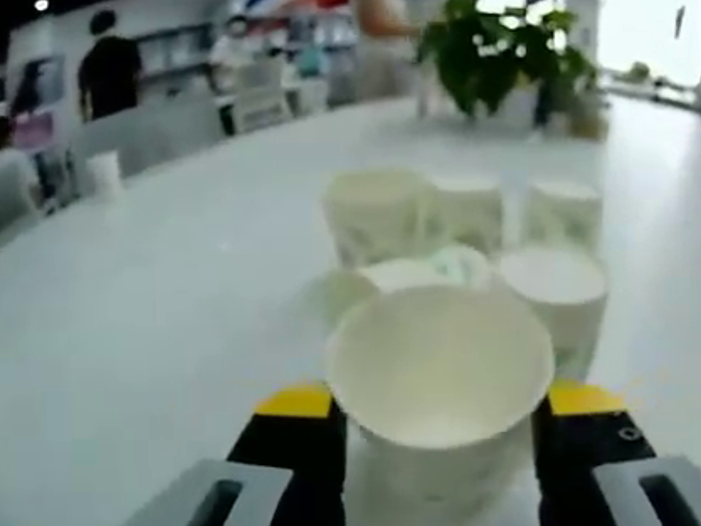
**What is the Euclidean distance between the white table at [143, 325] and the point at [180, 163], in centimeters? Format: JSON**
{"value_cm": 66.7}

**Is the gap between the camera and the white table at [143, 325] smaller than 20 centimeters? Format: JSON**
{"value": false}

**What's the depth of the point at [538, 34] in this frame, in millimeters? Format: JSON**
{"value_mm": 516}

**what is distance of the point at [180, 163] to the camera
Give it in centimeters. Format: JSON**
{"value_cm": 82.8}

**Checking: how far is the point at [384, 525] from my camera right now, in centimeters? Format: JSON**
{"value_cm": 13.5}

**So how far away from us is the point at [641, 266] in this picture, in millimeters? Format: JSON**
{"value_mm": 248}

